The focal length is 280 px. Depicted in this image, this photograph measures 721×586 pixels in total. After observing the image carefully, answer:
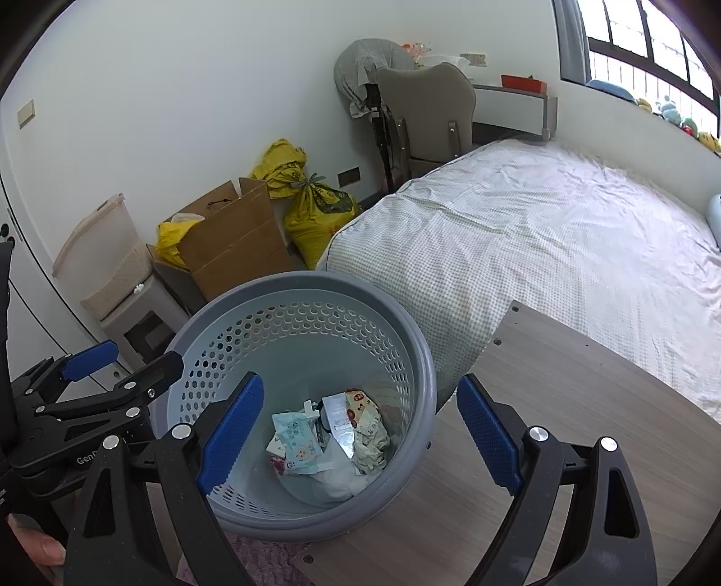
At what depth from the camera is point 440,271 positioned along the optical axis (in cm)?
43.8

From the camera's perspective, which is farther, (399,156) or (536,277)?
(399,156)

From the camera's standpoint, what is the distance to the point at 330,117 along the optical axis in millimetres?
1230

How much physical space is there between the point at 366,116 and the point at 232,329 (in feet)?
4.511

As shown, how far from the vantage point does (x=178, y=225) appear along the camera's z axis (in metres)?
0.710

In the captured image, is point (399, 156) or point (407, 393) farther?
point (399, 156)

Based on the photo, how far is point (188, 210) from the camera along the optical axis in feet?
3.119

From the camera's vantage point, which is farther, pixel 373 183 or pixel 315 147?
pixel 373 183

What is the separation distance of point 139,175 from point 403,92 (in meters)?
1.144

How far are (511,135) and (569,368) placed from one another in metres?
1.370

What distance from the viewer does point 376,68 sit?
925mm

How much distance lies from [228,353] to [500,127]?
1.481 meters

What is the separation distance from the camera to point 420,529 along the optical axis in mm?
135

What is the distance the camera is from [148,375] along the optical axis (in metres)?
0.111

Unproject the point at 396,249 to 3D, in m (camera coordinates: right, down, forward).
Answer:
(0.065, -0.093, 0.491)

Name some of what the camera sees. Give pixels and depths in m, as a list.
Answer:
- wooden counter (563, 405): 0.171 m

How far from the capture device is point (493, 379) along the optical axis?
0.672 feet

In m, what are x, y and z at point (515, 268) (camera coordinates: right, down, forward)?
(0.262, -0.056, 0.415)
